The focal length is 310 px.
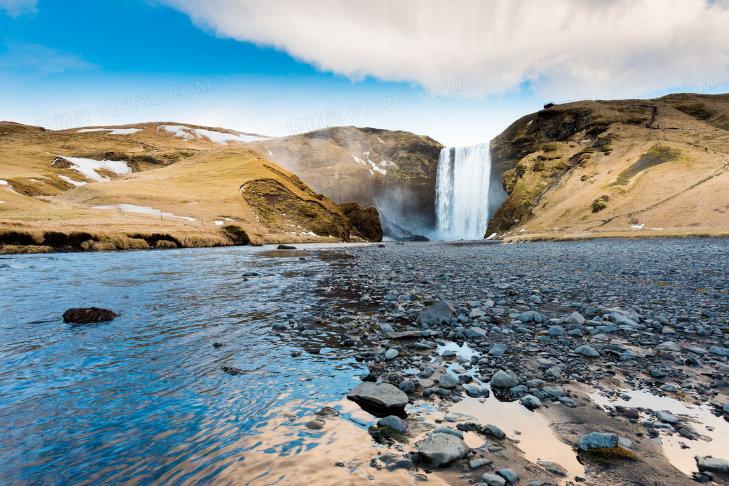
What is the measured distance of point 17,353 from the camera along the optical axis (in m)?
5.54

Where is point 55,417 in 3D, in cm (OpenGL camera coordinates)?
(-366, -207, -363)

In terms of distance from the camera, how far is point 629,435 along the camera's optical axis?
3156mm

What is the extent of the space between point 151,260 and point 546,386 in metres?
25.0

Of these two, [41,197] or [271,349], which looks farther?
[41,197]

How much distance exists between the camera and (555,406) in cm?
382

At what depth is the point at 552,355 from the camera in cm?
521

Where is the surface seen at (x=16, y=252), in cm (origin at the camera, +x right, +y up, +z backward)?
(-2922, -82, -2572)

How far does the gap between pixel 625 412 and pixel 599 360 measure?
163 cm

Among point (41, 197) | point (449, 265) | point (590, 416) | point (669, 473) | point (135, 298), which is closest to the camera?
point (669, 473)

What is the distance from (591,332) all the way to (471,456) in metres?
4.75

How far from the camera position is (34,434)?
3.29 metres

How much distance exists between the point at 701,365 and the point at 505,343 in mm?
2713

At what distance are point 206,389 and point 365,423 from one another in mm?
2359

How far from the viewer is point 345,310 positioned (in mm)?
8508

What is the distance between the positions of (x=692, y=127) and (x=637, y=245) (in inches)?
3088

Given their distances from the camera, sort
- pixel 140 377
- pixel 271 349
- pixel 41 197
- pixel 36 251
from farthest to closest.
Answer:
pixel 41 197, pixel 36 251, pixel 271 349, pixel 140 377

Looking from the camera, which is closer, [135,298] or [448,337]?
[448,337]

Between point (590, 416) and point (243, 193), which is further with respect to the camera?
point (243, 193)

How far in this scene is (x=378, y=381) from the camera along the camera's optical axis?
15.0 ft

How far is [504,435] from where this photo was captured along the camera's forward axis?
10.7ft

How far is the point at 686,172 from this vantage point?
176 feet

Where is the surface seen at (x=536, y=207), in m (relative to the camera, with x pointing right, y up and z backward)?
(40.19, 8.24, -71.75)
